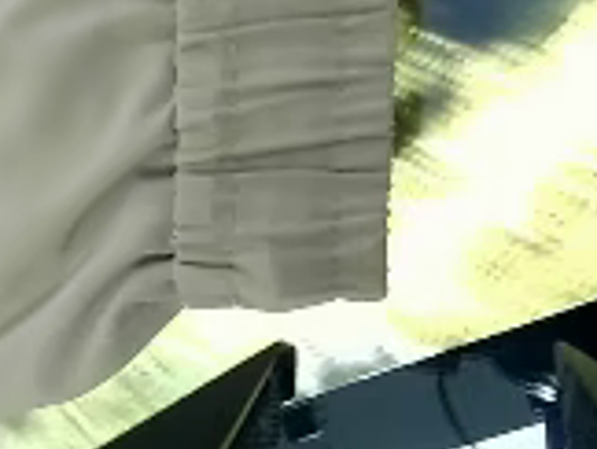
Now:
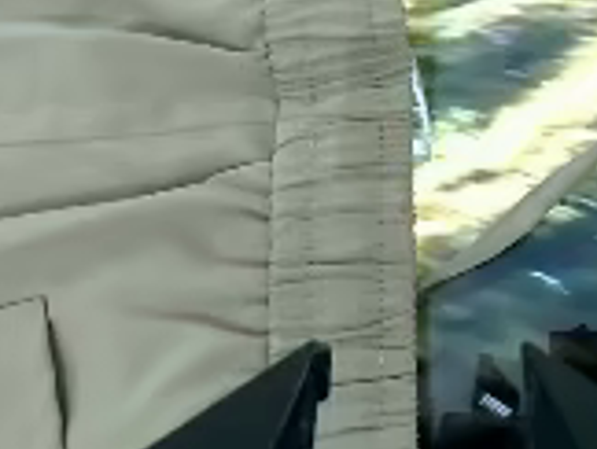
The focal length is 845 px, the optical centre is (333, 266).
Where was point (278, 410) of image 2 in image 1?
on the gripper
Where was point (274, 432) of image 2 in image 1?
on the gripper
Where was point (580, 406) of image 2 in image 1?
on the gripper
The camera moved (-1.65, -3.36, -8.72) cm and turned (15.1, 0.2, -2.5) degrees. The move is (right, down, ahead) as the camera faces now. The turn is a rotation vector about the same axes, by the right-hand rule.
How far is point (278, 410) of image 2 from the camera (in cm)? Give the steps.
In image 1: it moves with the camera, so can't triangulate
Estimated depth ~ 13.1 cm
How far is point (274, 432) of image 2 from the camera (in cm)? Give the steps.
In image 1: it moves with the camera, so can't triangulate
Estimated depth ~ 12.5 cm
